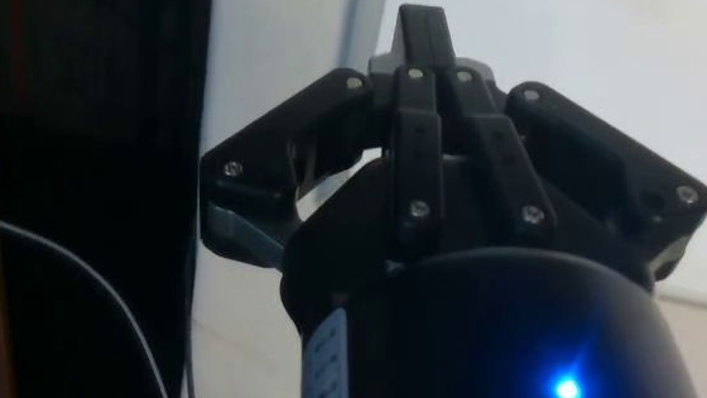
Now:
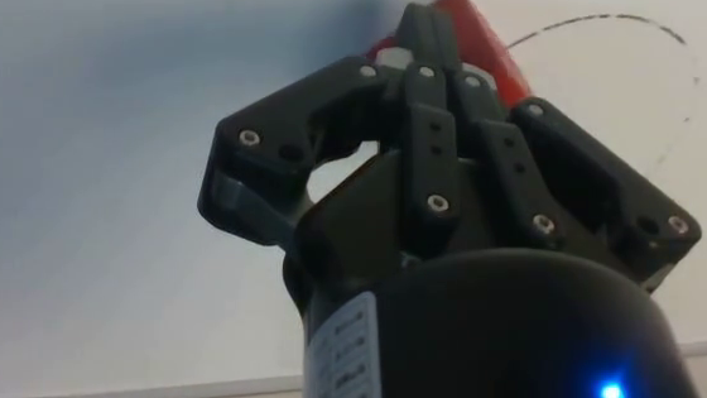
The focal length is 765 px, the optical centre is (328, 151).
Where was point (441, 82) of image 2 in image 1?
moved
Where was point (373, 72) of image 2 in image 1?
moved
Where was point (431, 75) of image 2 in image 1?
moved
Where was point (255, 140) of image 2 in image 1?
moved
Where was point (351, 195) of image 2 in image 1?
moved
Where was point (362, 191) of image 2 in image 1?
moved
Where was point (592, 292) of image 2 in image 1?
on the gripper
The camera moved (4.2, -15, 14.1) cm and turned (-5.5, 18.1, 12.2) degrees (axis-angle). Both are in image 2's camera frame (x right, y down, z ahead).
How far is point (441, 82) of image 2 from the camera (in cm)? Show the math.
In image 1: it moved, so can't triangulate
Estimated depth ≈ 18.7 cm
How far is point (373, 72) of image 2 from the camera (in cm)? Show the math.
In image 1: it moved, so can't triangulate
Estimated depth ≈ 18.8 cm
